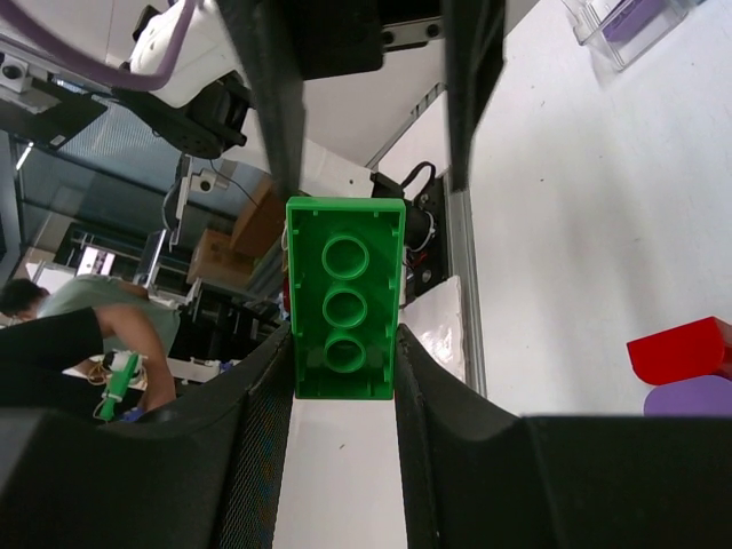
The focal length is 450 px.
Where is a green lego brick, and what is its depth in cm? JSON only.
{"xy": [344, 297], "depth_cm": 13.2}
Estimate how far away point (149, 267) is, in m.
3.024
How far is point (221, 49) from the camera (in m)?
0.351
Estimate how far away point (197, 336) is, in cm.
224.2
